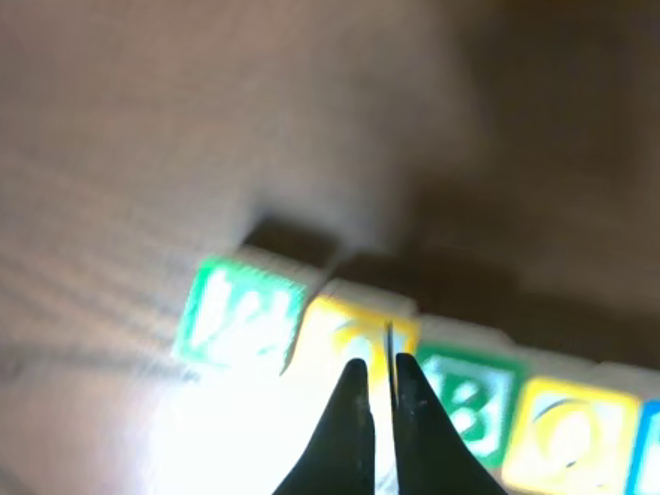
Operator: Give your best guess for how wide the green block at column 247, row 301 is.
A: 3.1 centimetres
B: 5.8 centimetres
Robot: A
